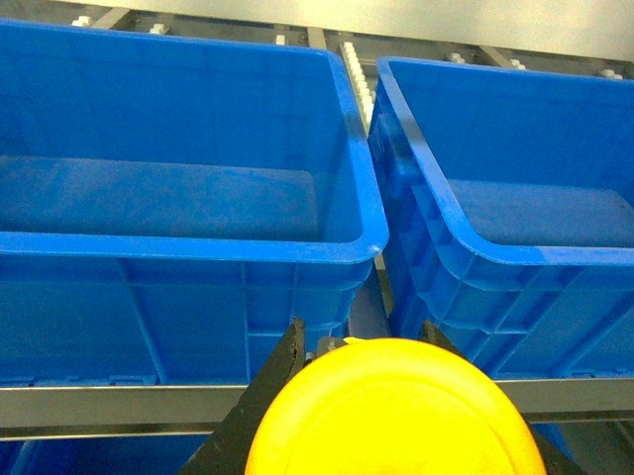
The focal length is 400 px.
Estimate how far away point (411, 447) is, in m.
0.06
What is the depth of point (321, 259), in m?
0.21
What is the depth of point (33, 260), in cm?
19.8
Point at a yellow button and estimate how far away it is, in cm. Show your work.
Pixel: (396, 417)
Edge pixels: (270, 406), (514, 406)
Span in pixels = 514 - 270 = 244 px
Physical span ≈ 4.4 cm
Depth = focal length * physical span / span in pixels = 400 * 4.4 / 244 = 7.2 cm
